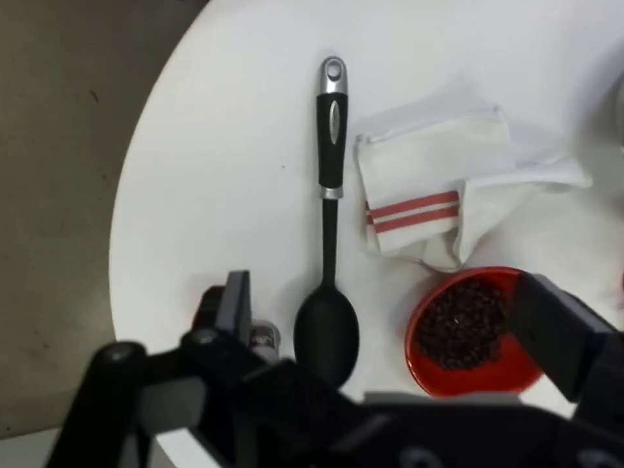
- Work out how far the spot at x=439, y=307 is from the camera's viewpoint.
- 48.5 cm
- If I'm looking through this camera, how far away is the spot at x=568, y=39?
- 43.5 cm
- Tell me how far into the scene the spot at x=348, y=330 sits, measured from the camera.
- 49.1 cm
- Give an estimate of the distance between the spot at x=205, y=283 and the spot at x=348, y=330.
- 16.7 cm
- Where along the depth axis is the spot at x=311, y=322, counting from the camera?
- 48.4 cm
